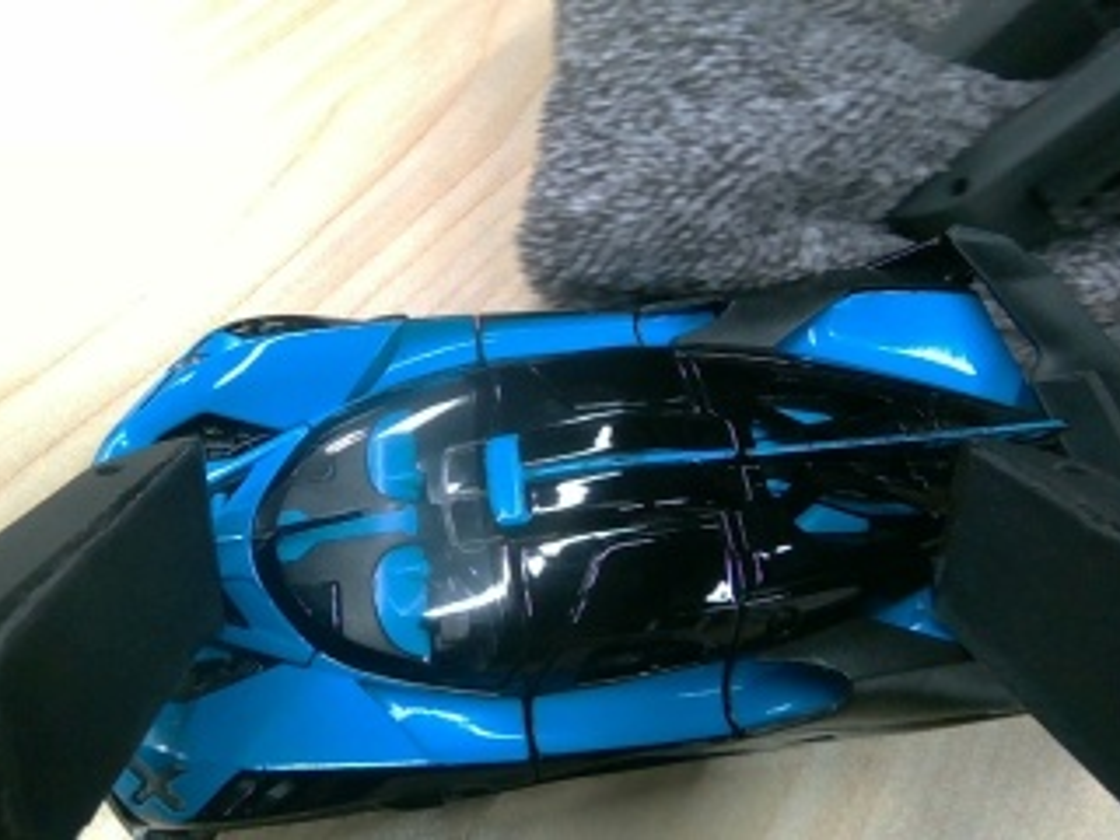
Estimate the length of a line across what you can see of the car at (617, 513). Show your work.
True size: about 6.1 cm
Edges: (592, 312), (648, 760)
Size in pixels = sqrt((648 - 592)^2 + (760 - 312)^2) = 451 px
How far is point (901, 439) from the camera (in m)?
0.10
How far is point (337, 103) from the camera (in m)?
0.17
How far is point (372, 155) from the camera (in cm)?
16.1
